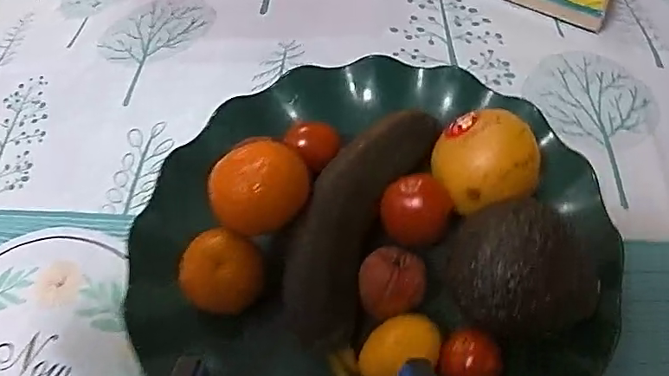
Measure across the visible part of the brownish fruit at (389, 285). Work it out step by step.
True size ≈ 2.9 cm
Opposite edges: (358, 285), (426, 285)
Size in the image = 426 - 358 = 68 px
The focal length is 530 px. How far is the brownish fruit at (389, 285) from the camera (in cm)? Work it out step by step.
Depth = focal length * true size / size in the image = 530 * 2.9 / 68 = 22.6 cm
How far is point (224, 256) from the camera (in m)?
0.232
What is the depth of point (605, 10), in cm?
30.4
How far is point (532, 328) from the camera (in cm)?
19.5
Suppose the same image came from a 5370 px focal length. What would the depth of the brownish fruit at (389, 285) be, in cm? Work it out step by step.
Depth = focal length * true size / size in the image = 5370 * 2.9 / 68 = 229.0 cm
